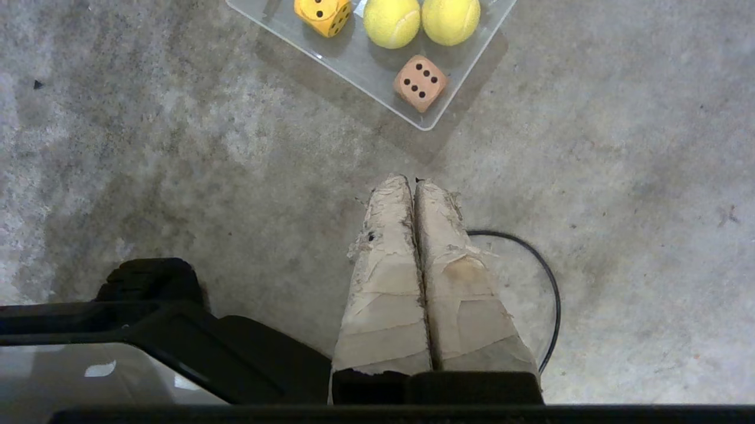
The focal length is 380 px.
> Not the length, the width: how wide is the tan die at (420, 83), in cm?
5.1 cm.
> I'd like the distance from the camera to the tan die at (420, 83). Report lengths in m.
0.426 m.
